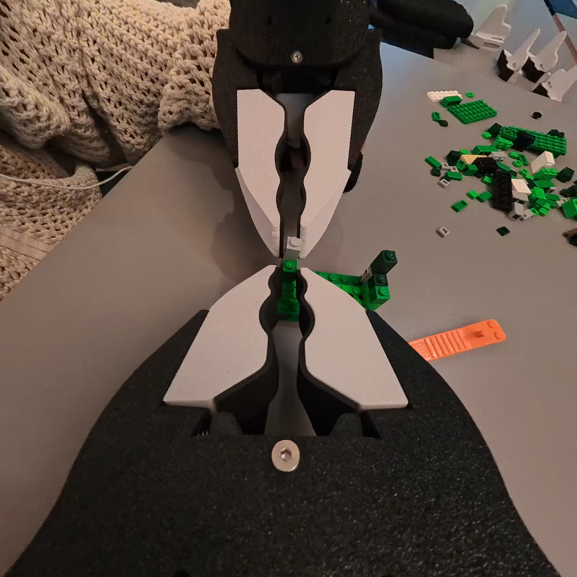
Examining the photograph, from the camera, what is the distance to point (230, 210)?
196 millimetres

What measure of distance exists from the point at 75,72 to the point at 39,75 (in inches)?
1.01

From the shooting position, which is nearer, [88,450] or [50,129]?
[88,450]

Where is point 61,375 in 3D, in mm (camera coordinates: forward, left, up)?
(132, 124, -48)

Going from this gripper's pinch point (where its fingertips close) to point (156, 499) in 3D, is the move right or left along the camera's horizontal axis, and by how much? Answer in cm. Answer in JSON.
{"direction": "left", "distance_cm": 2.4}

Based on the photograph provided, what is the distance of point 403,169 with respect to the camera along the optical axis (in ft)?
0.817

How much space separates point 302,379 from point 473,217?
25.4cm

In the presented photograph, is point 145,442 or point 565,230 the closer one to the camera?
point 145,442

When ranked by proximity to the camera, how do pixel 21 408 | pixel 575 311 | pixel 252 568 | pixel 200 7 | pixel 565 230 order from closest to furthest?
1. pixel 252 568
2. pixel 21 408
3. pixel 200 7
4. pixel 575 311
5. pixel 565 230

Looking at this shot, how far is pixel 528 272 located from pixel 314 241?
0.205 metres

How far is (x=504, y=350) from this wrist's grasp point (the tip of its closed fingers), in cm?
16.9

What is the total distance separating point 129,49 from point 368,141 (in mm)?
230

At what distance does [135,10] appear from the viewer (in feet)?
0.649

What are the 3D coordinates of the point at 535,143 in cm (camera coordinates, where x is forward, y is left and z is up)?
(28.9, -29.4, 17.4)

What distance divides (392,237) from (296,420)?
161 mm

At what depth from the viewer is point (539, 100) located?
1.179ft

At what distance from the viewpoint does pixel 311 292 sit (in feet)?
0.344

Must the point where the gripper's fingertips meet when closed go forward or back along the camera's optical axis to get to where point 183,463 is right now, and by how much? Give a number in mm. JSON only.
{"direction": "back", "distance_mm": 95}

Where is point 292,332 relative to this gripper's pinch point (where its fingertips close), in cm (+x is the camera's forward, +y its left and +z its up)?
(1.7, -0.3, -3.9)

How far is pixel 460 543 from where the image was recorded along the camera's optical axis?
0.129 ft

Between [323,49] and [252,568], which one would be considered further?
[323,49]

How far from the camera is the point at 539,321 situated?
0.191 meters

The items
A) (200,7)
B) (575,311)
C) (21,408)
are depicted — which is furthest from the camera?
(575,311)

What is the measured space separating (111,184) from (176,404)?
32.3cm

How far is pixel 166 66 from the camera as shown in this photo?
20.2cm

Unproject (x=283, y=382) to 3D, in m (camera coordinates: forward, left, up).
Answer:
(0.146, 0.003, -0.057)

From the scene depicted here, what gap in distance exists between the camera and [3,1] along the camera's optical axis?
0.172 metres
